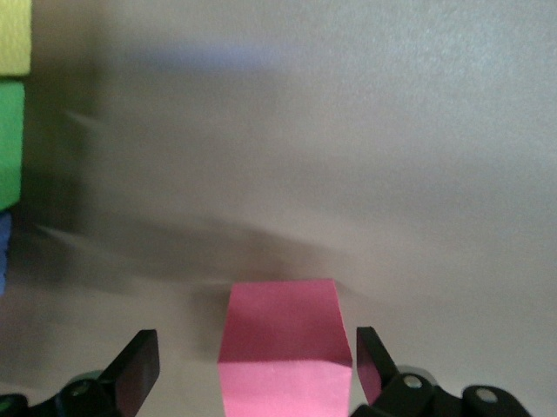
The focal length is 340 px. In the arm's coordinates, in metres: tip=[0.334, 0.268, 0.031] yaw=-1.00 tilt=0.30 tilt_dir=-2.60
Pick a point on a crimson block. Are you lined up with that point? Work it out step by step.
Crimson block: pixel (283, 348)
Spot straight below the gripper: (258, 332)
Error right in the image ~ 0.012 m
Error up in the image ~ -0.002 m
Image right, in the arm's axes = (cos(yaw), sin(yaw)) = (cos(-1.00), sin(-1.00)) = (0.540, -0.841)
Image up, in the arm's axes = (-sin(yaw), cos(yaw)) = (0.841, 0.540)
Move = error right * image right + error up * image up = 0.012 * (0.540, -0.841) + (-0.002) * (0.841, 0.540) = (0.005, -0.011) m
New position = tip + move = (0.334, 0.268) + (0.005, -0.011) = (0.339, 0.257) m
Length of the move = sqrt(0.005**2 + (-0.011)**2) = 0.012 m
Lined up (within 0.02 m)? 0.012 < 0.02, so yes
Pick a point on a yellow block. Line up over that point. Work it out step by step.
Yellow block: pixel (15, 35)
Spot straight below the gripper: (258, 332)
Error right in the image ~ -0.097 m
Error up in the image ~ 0.132 m
Image right, in the arm's axes = (cos(yaw), sin(yaw)) = (cos(-1.00), sin(-1.00)) = (0.540, -0.841)
Image up, in the arm's axes = (-sin(yaw), cos(yaw)) = (0.841, 0.540)
Move = error right * image right + error up * image up = -0.097 * (0.540, -0.841) + 0.132 * (0.841, 0.540) = (0.059, 0.153) m
New position = tip + move = (0.334, 0.268) + (0.059, 0.153) = (0.393, 0.421) m
Length of the move = sqrt(0.059**2 + 0.153**2) = 0.164 m
Lined up to begin with (within 0.02 m)? 0.164 >= 0.02, so no
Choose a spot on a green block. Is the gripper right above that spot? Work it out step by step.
Green block: pixel (11, 140)
Spot straight below the gripper: (258, 332)
Error right in the image ~ -0.113 m
Error up in the image ~ 0.089 m
Image right, in the arm's axes = (cos(yaw), sin(yaw)) = (cos(-1.00), sin(-1.00)) = (0.540, -0.841)
Image up, in the arm's axes = (-sin(yaw), cos(yaw)) = (0.841, 0.540)
Move = error right * image right + error up * image up = -0.113 * (0.540, -0.841) + 0.089 * (0.841, 0.540) = (0.014, 0.143) m
New position = tip + move = (0.334, 0.268) + (0.014, 0.143) = (0.348, 0.411) m
Length of the move = sqrt(0.014**2 + 0.143**2) = 0.144 m
Lined up (within 0.02 m)? 0.144 >= 0.02, so no
